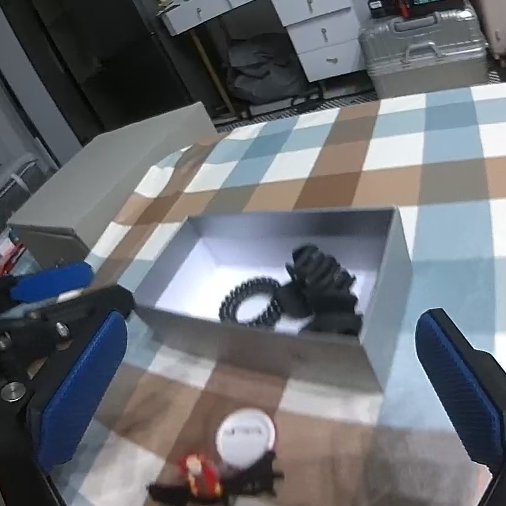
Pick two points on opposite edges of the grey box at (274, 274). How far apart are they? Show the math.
Real span ≈ 11.1 cm
Edge pixels: (258, 369), (286, 211)
Span in pixels = √((286 − 258)² + (369 − 211)²) = 160 px
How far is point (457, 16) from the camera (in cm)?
107.9
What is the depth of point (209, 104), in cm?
214.8
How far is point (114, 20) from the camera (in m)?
1.812
